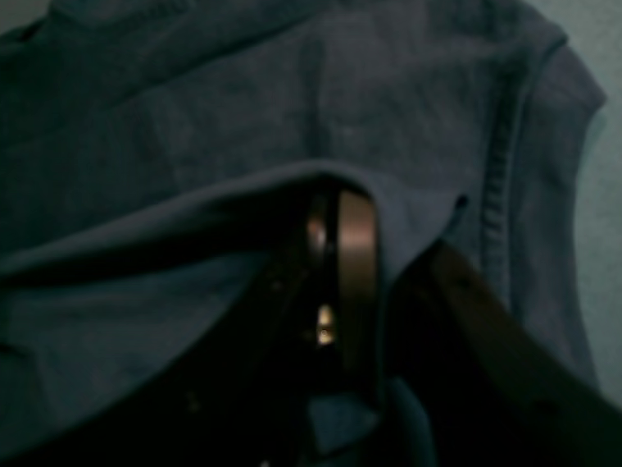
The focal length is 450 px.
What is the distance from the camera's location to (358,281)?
90 mm

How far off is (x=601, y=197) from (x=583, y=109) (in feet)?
0.085

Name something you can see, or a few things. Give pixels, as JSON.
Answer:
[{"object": "T-shirt", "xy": [213, 105]}]

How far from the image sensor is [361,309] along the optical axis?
0.299 ft

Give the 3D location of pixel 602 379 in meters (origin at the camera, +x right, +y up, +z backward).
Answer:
(0.075, -0.038, -0.106)

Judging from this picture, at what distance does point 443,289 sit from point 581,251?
65 millimetres

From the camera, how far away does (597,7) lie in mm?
132

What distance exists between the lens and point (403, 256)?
0.294ft

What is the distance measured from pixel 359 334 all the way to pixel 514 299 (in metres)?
0.049

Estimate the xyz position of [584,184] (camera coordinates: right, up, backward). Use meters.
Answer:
(0.079, 0.014, -0.120)

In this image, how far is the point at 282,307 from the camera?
0.249 ft

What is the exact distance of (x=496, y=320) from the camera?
0.069 metres

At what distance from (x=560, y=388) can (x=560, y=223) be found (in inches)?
2.89

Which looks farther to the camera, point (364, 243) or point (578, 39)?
point (578, 39)

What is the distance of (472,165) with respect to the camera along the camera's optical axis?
127 millimetres

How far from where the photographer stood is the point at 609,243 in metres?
0.114
